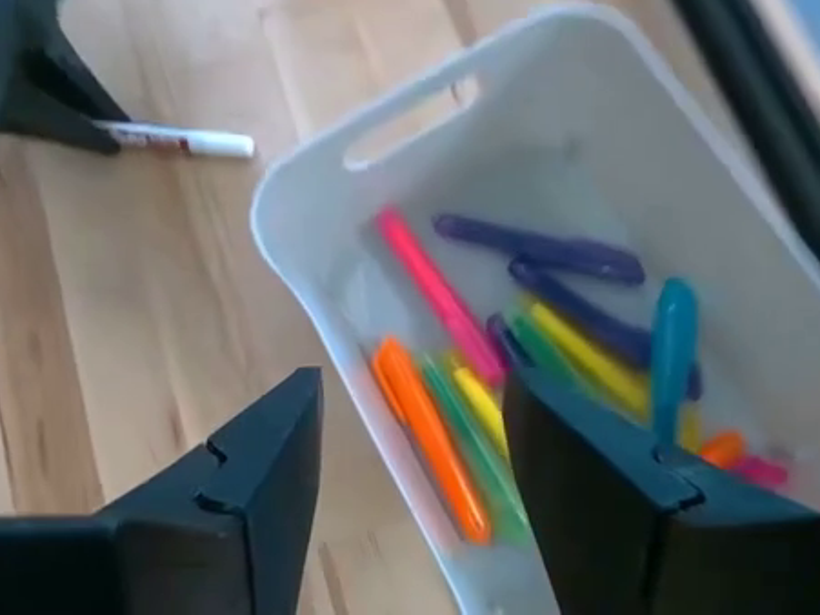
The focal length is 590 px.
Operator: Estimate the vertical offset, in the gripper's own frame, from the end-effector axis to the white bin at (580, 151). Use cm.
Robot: 2.2cm up
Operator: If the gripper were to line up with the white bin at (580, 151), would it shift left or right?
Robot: right
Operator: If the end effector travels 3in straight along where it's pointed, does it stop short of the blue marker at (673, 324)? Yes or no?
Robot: yes
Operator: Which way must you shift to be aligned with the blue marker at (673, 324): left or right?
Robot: right
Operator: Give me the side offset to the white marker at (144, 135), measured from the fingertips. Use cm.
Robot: 12.1cm to the left
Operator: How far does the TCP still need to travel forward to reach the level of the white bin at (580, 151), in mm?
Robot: 162mm
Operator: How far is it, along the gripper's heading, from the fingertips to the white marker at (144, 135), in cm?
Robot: 20.6cm
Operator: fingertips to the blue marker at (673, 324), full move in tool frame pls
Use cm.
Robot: 10.6cm to the right, 3.5cm down, 10.7cm forward
